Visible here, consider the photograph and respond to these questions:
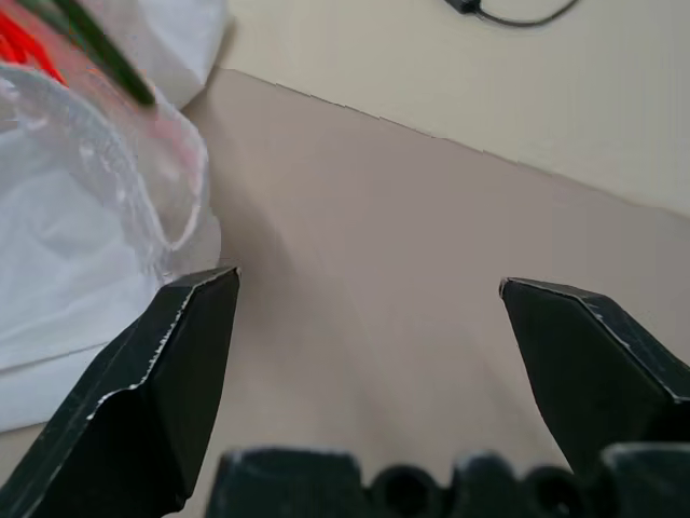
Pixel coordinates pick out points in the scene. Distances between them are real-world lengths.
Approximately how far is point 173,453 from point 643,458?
0.06 m

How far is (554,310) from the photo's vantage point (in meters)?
0.08

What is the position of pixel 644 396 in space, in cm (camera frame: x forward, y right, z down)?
(6.0, 4.3, 2.0)

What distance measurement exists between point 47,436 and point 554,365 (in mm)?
83

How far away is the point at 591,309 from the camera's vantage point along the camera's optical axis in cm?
7.2

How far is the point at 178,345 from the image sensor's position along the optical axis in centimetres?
6.4

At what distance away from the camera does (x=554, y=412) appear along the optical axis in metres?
0.08

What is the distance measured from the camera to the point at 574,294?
0.08 meters

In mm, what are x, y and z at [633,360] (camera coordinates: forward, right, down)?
(62, 43, 15)

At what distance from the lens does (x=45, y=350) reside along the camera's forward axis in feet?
0.85

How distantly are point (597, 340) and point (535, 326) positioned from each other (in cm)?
2.1

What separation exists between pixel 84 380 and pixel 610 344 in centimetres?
7.8

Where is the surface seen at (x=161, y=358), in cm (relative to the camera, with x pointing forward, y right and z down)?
(6.0, -2.5, 1.4)

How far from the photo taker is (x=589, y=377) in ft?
0.23

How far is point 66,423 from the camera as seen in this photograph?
5.4 cm

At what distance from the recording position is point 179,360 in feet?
0.21
